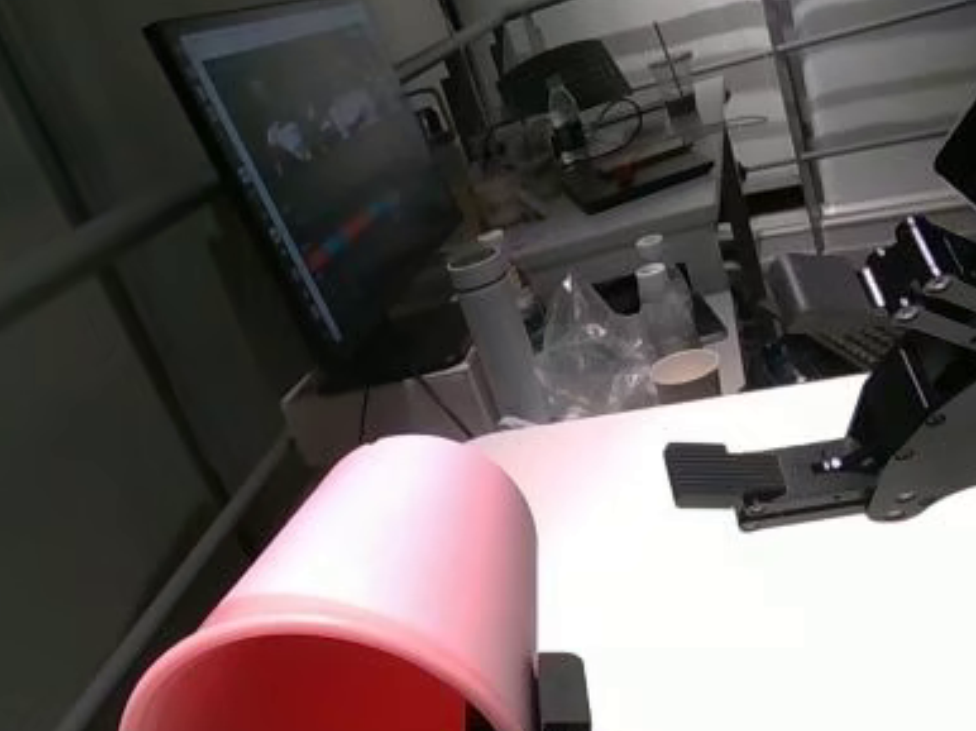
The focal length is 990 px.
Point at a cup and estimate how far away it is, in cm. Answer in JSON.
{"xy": [383, 620], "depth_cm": 14.0}
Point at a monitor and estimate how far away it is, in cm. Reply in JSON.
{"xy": [292, 99], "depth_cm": 111.9}
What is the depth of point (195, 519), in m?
1.41
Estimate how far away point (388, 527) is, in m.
0.17
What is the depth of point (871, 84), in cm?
301.5
